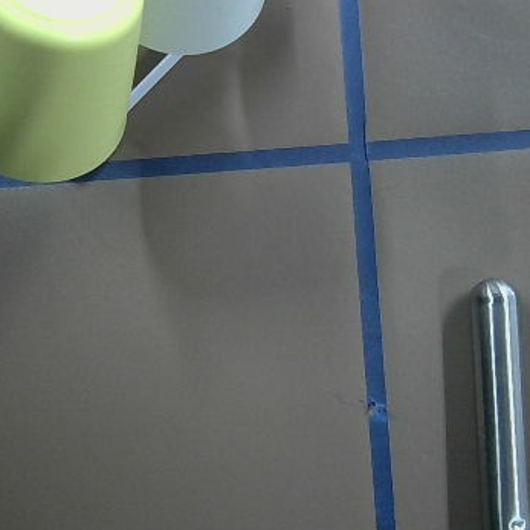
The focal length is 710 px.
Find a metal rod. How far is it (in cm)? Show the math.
Pixel: (494, 298)
Edges: (485, 451), (524, 448)
Size in the image = sqrt((524 - 485)^2 + (451 - 448)^2) = 39 px
Actual size: about 1.9 cm
Distance = focal length * actual size / size in the image = 710 * 1.9 / 39 = 34.6 cm
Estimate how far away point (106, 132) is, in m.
0.27
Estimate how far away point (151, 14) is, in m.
0.26
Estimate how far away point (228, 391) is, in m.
0.37
